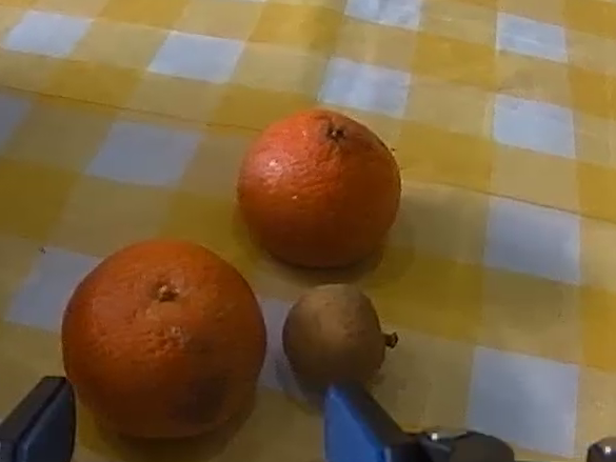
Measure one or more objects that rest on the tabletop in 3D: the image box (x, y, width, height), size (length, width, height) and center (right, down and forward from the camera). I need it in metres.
- orange fruit: [61, 240, 206, 199], [0.044, 0.037, 0.036], [-0.032, 0.030, 0.178] m
- small brown fruit: [282, 284, 115, 107], [0.023, 0.022, 0.022], [0.006, 0.029, 0.191] m
- orange fruit: [237, 109, 164, 159], [0.040, 0.029, 0.035], [0.003, -0.007, 0.214] m

